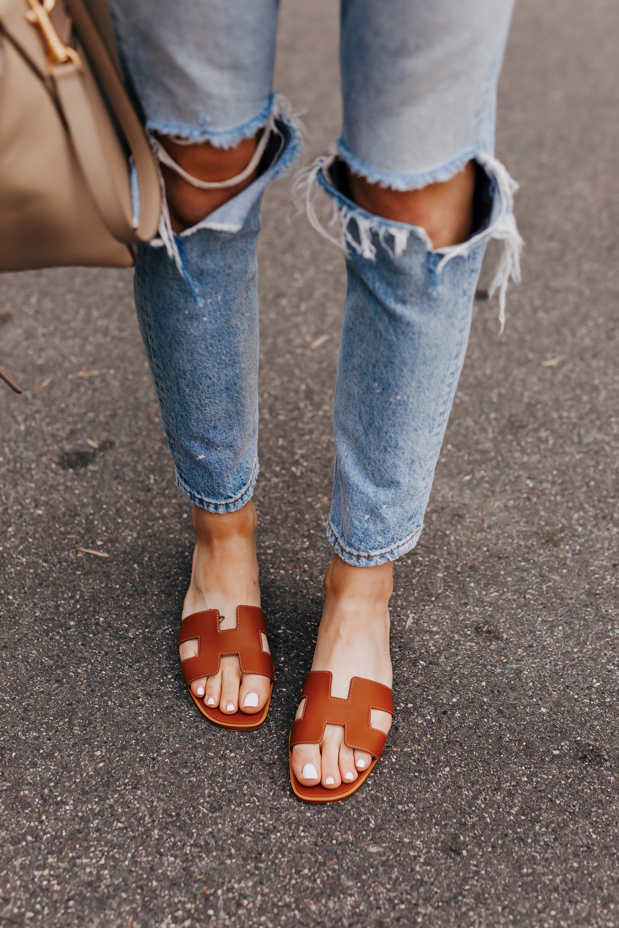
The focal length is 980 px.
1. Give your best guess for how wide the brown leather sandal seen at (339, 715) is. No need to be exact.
approx. 8 centimetres
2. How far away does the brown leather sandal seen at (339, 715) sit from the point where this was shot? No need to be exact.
approx. 86 centimetres
